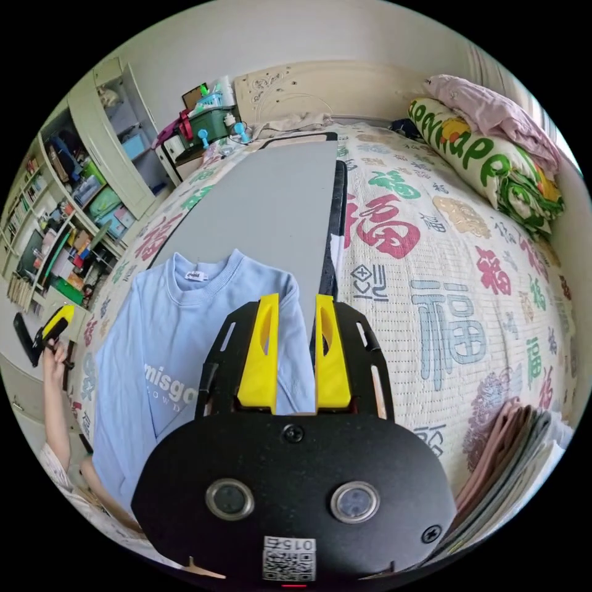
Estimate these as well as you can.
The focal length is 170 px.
Looking at this photo, what's the depth of point 317,229? A rough figure will do.
about 33 cm

How far from the camera would you say point 187,159 is? A rough figure will do.
about 119 cm

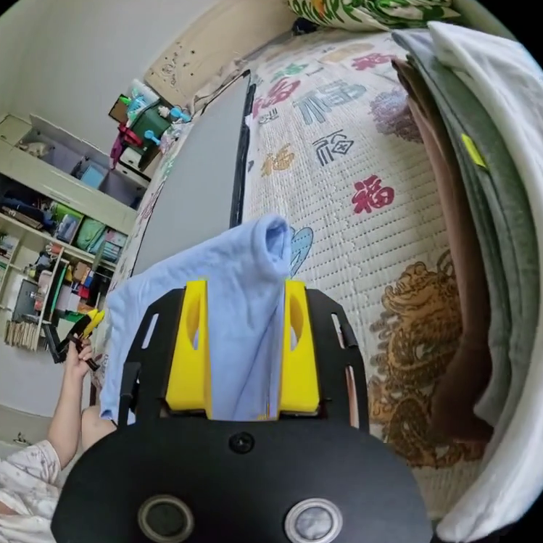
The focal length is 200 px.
Looking at this photo, what's the depth of point 378,347? A rough figure will do.
about 18 cm

How far from the camera would you say point 308,119 is? A rough figure will do.
about 38 cm

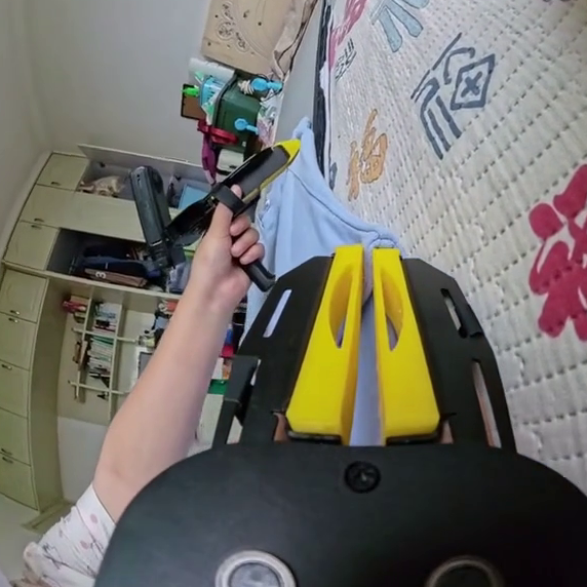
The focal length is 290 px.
Looking at this photo, what's the depth of point 125,377? A rough figure will do.
about 290 cm

How far from the camera would you say point 139,325 is? A rough figure will do.
about 313 cm

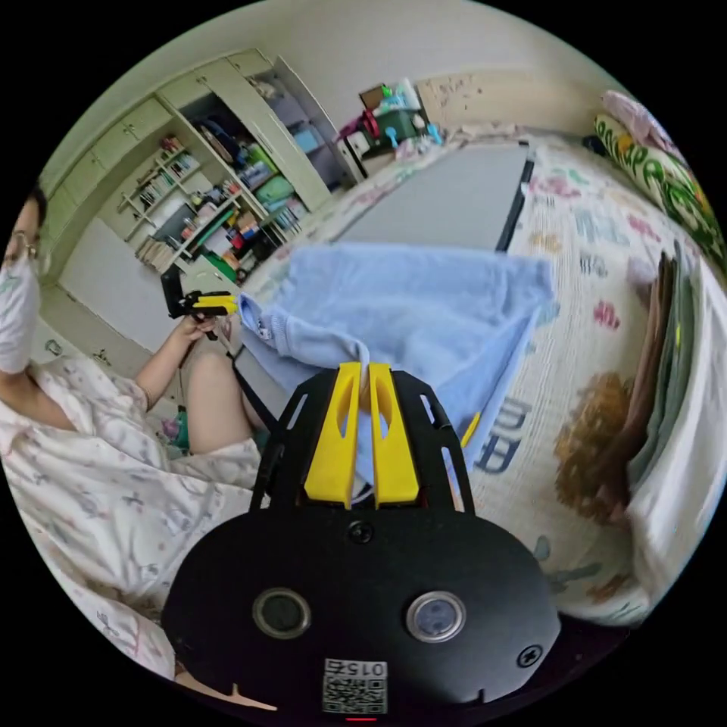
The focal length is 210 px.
Looking at this photo, what's the depth of point 333,186? A rough figure will do.
about 257 cm

How far from the camera would you say point 519,400 is? A rough figure will do.
about 21 cm

